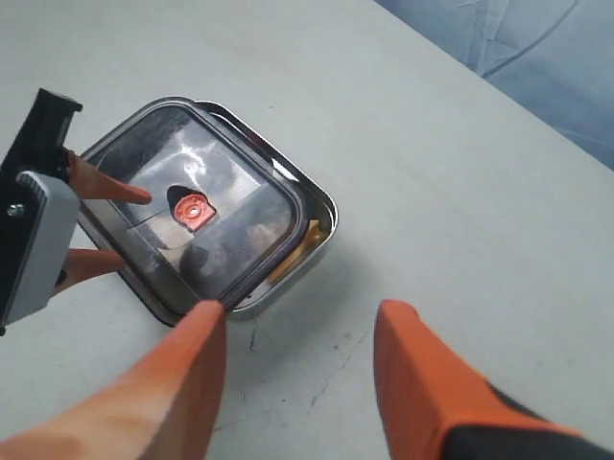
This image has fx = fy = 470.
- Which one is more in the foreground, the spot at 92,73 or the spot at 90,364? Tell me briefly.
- The spot at 90,364.
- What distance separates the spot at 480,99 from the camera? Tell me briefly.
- About 0.571 m from the camera.
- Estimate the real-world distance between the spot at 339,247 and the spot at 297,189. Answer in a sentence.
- I'd say 0.082 m.
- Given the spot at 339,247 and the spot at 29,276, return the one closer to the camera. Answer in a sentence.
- It looks like the spot at 29,276 is nearer.
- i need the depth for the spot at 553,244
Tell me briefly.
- 0.465 m.
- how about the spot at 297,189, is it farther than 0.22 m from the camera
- yes
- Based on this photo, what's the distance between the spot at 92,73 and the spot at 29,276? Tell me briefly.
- Around 0.446 m, point to point.
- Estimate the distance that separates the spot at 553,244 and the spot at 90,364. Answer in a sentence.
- I get 0.445 m.
